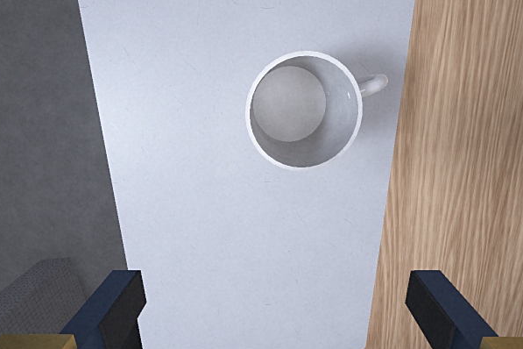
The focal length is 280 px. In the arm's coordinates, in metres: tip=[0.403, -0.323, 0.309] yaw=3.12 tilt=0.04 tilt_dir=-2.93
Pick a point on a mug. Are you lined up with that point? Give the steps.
Mug: pixel (307, 110)
Going straight down, the gripper lands at: (265, 156)
Gap right in the picture ~ 0.046 m
Gap up in the picture ~ 0.051 m
Picture right, in the arm's axes = (cos(yaw), sin(yaw)) = (cos(3.12), sin(3.12)) = (-1.000, 0.022)
Picture up, in the arm's axes = (-sin(yaw), cos(yaw)) = (-0.022, -1.000)
Move = gap right * picture right + gap up * picture up = 0.046 * (-1.000, 0.022) + 0.051 * (-0.022, -1.000) = (-0.047, -0.050) m
New position = tip + move = (0.403, -0.323) + (-0.047, -0.050) = (0.356, -0.373) m
Distance to move = sqrt((-0.047)**2 + (-0.050)**2) = 0.069 m
Lined up (within 0.02 m)? 0.069 >= 0.02, so no
